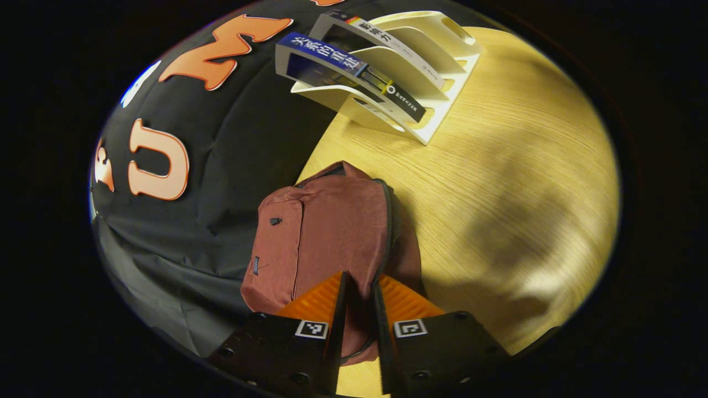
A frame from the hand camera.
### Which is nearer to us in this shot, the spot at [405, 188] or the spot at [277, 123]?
The spot at [405, 188].

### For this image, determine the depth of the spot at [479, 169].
Approx. 14.5 cm.

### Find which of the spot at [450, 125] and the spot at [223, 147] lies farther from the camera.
The spot at [223, 147].

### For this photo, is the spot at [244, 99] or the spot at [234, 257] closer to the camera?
The spot at [244, 99].

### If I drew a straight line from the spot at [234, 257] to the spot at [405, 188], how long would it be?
Approx. 67.1 cm.

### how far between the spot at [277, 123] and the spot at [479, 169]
Approx. 55.0 cm.

